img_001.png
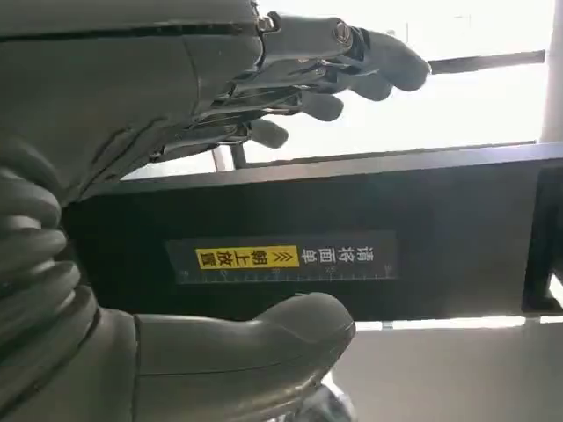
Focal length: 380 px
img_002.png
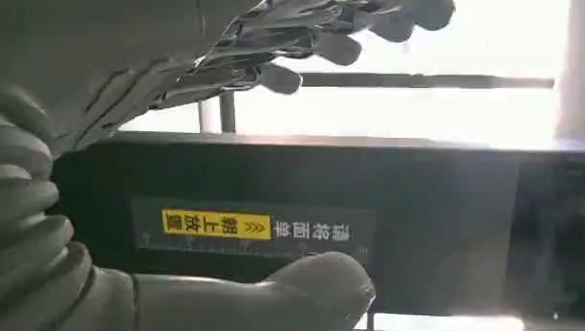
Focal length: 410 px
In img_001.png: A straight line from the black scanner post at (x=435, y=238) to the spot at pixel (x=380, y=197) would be 55 millimeters long.
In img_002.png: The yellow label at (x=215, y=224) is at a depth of 330 millimeters.
